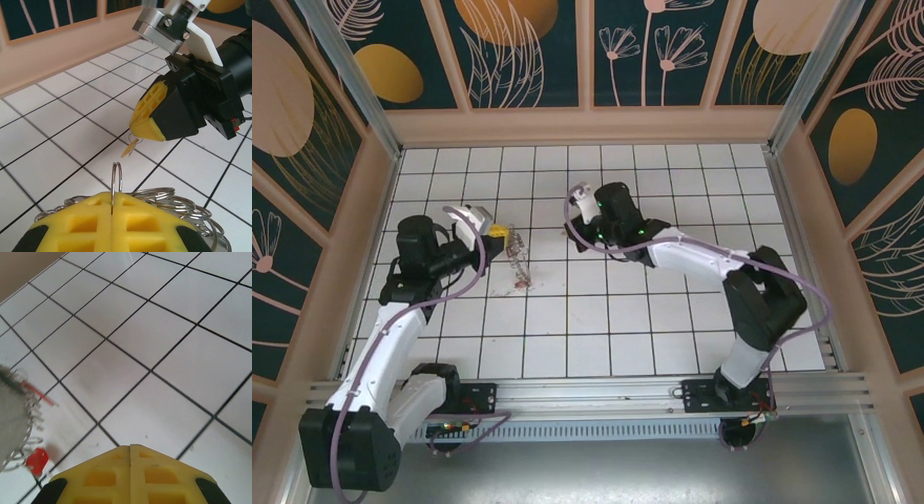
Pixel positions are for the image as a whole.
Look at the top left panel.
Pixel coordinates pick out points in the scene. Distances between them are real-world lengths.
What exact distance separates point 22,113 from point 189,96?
0.39 meters

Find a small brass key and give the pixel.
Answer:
[127, 149]

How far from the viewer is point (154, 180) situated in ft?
1.21

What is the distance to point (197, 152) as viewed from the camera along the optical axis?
42.7 cm

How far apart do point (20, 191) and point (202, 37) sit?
331 millimetres

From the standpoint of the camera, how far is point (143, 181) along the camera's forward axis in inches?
14.37

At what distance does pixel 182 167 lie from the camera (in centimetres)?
39.7

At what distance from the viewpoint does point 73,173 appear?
36.1 cm

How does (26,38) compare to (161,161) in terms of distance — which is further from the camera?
(26,38)

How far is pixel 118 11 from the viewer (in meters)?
0.74

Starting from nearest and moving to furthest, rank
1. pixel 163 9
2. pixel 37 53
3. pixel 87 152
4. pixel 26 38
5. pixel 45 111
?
pixel 163 9 < pixel 87 152 < pixel 45 111 < pixel 26 38 < pixel 37 53

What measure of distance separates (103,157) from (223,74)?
272 mm

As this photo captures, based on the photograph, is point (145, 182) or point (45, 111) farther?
point (45, 111)

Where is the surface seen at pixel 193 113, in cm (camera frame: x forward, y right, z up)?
(21.7, 6.8, 1.3)

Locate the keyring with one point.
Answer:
[117, 181]

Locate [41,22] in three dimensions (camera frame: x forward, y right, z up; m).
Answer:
(0.532, -0.224, 0.275)

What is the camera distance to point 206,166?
0.40 metres

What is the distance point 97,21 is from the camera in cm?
68.8

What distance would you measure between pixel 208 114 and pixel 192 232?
0.559 feet
